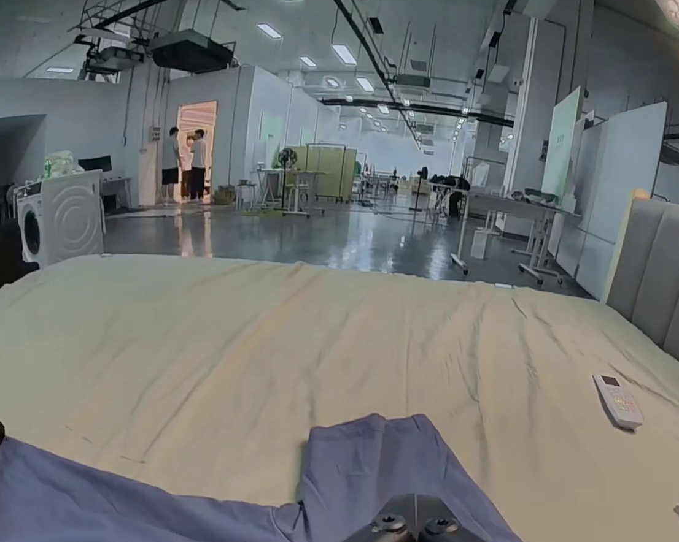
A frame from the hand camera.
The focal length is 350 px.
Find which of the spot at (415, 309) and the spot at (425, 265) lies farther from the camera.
spot at (425, 265)
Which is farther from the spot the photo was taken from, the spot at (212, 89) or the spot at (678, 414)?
spot at (212, 89)
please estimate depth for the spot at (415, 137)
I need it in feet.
21.4
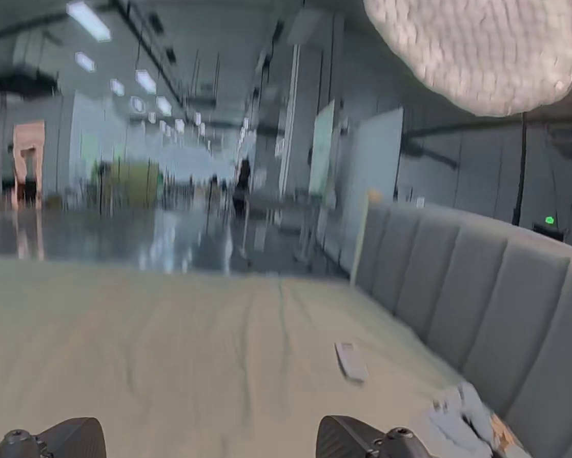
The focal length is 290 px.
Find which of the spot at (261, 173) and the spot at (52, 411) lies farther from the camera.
spot at (261, 173)
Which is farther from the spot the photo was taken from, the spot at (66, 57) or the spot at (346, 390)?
spot at (66, 57)
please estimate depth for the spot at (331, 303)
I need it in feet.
2.9
